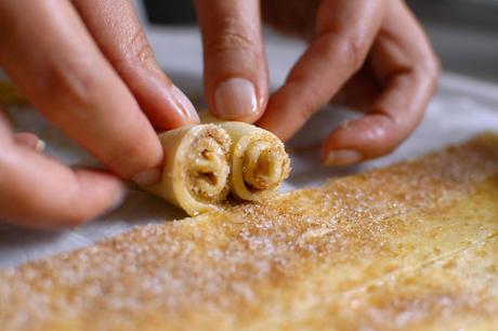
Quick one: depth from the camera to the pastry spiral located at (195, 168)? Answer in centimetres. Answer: approximately 27.9 cm
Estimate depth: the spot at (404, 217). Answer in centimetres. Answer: approximately 29.0 cm
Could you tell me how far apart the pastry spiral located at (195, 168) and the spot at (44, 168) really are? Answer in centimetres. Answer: approximately 4.6 cm
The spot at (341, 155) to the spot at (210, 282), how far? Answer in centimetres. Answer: approximately 9.8 cm
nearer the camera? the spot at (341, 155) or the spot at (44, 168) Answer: the spot at (44, 168)
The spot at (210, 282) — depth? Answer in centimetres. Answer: approximately 24.6 cm
